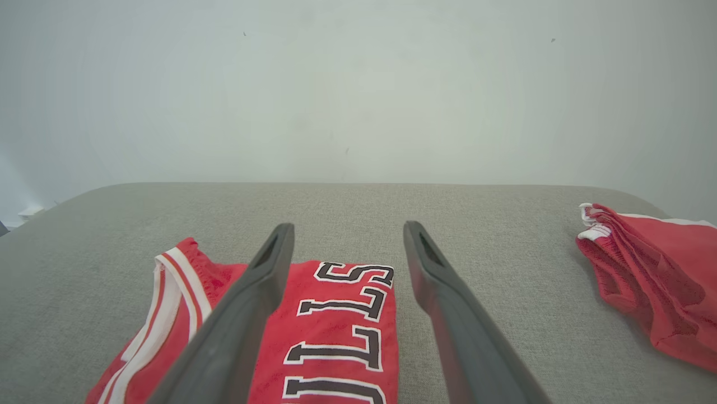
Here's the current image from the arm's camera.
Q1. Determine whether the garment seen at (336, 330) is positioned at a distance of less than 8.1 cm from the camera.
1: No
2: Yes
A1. 1

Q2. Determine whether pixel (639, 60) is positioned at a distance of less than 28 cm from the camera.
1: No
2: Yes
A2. 1

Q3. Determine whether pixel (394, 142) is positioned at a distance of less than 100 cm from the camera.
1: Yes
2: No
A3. 1

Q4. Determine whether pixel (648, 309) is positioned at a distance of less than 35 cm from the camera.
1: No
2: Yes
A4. 2

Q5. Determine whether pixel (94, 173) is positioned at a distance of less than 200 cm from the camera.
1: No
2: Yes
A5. 2

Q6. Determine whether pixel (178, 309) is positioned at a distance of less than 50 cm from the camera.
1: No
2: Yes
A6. 2

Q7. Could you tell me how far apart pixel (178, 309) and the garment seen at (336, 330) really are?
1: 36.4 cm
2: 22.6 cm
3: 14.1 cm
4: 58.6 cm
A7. 3

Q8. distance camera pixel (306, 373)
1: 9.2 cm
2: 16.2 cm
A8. 2

